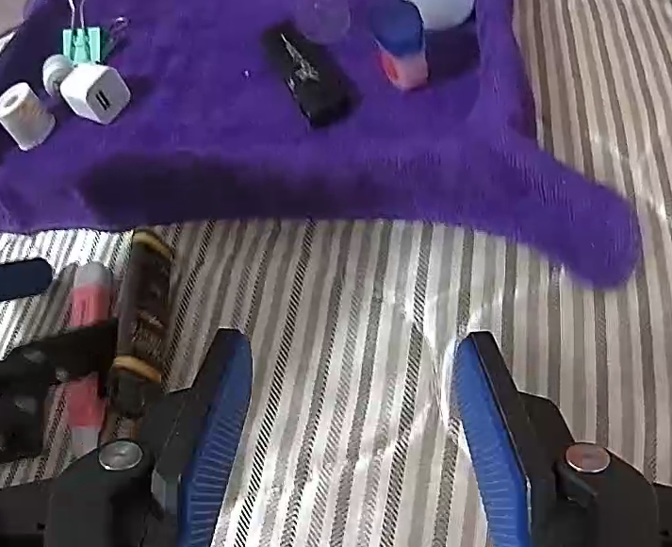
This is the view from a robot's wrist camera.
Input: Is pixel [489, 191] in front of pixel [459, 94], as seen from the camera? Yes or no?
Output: yes
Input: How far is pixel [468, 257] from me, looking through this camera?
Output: approx. 208 millimetres
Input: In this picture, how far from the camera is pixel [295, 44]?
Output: approx. 276 millimetres
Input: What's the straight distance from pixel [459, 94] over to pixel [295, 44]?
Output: approx. 91 millimetres
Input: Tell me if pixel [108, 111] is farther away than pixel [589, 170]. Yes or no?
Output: yes
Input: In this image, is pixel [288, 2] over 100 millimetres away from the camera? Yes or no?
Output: yes
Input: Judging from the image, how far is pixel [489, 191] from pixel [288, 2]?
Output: approx. 199 millimetres
